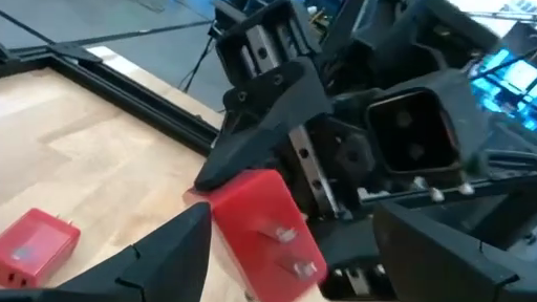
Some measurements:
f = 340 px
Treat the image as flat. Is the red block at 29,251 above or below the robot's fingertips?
below
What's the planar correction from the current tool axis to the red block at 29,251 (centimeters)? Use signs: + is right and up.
-18.4, -10.1
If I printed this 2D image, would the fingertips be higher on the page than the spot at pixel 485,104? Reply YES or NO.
NO
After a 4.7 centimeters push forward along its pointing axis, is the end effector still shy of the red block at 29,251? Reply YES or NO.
YES
